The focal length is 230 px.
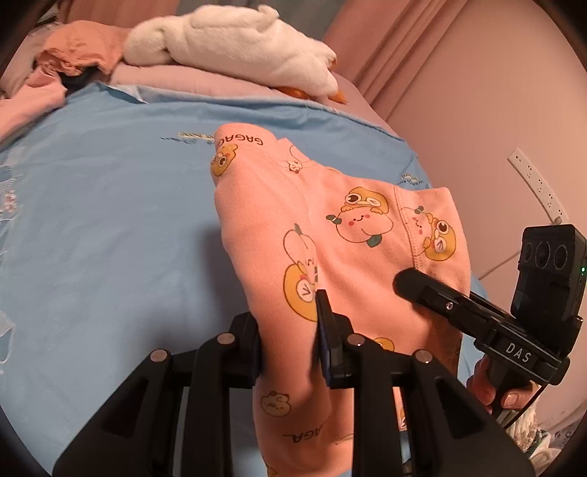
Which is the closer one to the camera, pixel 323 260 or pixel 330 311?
pixel 330 311

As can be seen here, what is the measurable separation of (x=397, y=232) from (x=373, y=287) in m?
0.043

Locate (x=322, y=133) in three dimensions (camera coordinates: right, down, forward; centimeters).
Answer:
(7.3, -27.3, 52.8)

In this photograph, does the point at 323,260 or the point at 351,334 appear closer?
the point at 351,334

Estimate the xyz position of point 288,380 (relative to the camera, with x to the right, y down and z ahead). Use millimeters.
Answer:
(-2, 58, 80)

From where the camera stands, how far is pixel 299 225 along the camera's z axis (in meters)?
0.116

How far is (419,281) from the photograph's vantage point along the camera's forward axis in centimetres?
12.4

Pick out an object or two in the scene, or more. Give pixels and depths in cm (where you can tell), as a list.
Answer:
- white plush toy (234, 44)
- blue bedsheet (110, 220): 20.0 cm
- small pink garment (352, 235): 14.7 cm

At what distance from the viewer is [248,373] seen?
67 mm

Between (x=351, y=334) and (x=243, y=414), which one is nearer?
(x=351, y=334)

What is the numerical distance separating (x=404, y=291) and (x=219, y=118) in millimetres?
462

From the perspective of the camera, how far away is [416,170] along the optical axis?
0.674 m

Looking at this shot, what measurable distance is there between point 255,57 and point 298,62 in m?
0.119

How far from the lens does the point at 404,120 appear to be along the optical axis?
1.241 meters

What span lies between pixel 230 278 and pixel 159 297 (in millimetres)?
80

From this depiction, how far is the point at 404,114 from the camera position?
1.228 m

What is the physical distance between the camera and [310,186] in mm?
153

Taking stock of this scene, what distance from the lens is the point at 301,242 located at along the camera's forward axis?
11.0 centimetres
